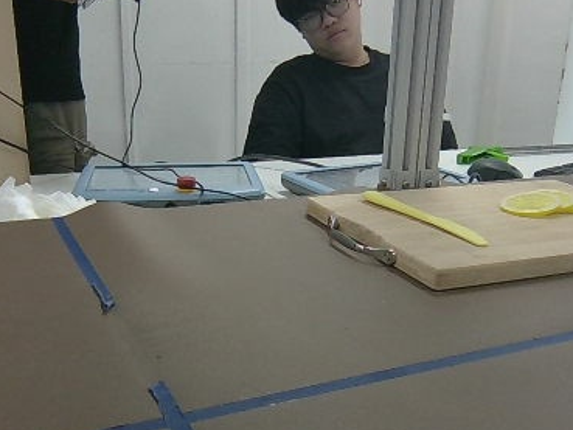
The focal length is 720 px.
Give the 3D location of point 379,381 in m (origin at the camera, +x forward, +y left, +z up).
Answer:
(0.402, -0.053, -0.094)

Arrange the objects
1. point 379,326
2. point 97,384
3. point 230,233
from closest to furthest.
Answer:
1. point 97,384
2. point 379,326
3. point 230,233

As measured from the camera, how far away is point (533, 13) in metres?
2.661

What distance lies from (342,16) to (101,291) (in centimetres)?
145.0

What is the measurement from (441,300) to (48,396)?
0.925 ft

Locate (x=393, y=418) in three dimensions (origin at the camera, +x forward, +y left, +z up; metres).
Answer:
(0.364, -0.055, -0.105)

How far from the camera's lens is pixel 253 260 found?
0.603 meters

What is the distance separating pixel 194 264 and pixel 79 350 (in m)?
0.167

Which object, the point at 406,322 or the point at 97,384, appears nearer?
the point at 97,384

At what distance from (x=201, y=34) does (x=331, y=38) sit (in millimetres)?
947

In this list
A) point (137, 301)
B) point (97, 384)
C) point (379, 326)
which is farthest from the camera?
point (137, 301)

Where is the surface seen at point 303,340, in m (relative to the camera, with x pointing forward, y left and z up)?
(0.451, -0.011, -0.079)

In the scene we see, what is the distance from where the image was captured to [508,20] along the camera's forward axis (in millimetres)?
2766

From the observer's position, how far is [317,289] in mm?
539

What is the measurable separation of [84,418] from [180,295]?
0.561 ft

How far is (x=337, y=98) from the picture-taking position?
184.0cm

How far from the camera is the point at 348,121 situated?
1.826 m

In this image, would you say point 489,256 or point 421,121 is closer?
point 489,256

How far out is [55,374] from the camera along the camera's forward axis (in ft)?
1.316

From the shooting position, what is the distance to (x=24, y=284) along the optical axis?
53.5 centimetres

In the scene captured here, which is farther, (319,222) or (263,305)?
(319,222)

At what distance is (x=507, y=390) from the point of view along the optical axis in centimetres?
39.5

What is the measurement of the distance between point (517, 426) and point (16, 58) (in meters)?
1.093
